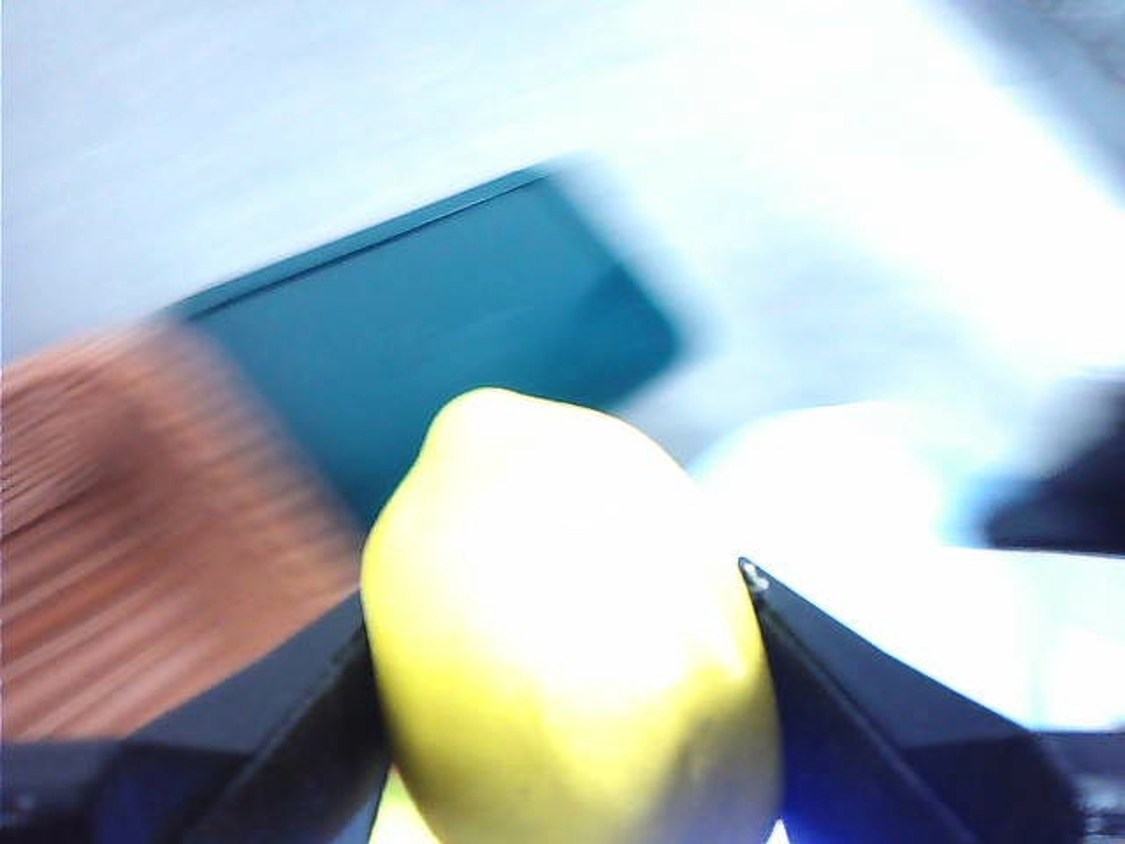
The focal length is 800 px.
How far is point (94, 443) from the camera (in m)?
0.326
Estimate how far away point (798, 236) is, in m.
0.587
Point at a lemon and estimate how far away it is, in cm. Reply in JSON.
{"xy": [575, 686], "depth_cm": 8.3}
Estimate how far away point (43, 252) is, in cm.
38.3
